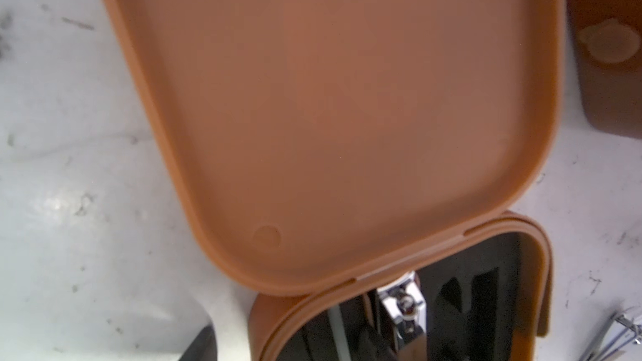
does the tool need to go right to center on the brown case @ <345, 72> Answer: yep
